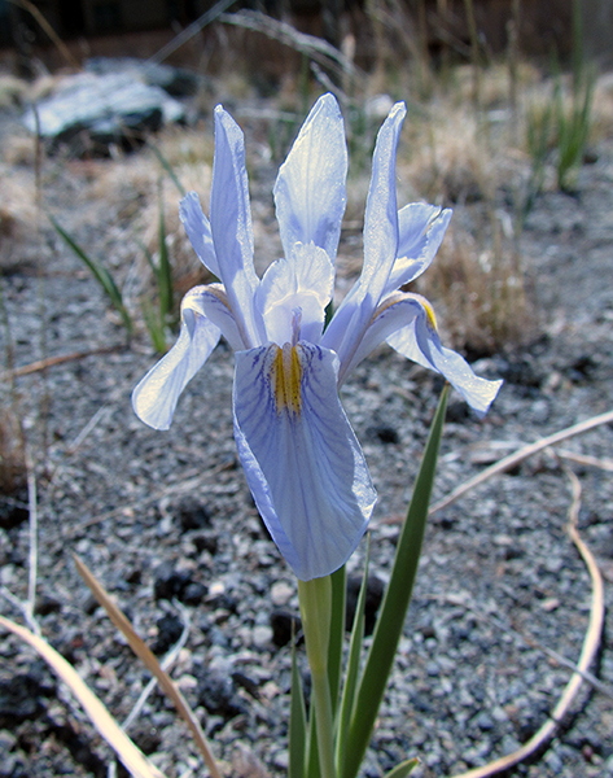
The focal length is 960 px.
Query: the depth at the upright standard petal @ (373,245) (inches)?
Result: About 7.6 inches.
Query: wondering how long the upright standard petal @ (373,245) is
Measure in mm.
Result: About 54 millimeters.
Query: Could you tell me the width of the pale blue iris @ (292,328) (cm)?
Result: About 6.4 centimeters.
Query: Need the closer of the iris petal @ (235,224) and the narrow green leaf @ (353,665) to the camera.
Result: The iris petal.
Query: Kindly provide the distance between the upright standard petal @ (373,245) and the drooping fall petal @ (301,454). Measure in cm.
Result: About 4.6 centimeters.
